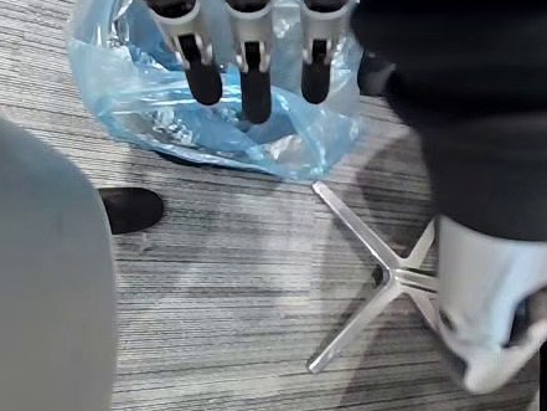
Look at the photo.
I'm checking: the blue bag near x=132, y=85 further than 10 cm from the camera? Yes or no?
yes
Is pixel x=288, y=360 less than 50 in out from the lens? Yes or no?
yes
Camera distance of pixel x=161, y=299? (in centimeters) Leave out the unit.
56.8
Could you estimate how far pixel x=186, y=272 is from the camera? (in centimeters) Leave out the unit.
58.2
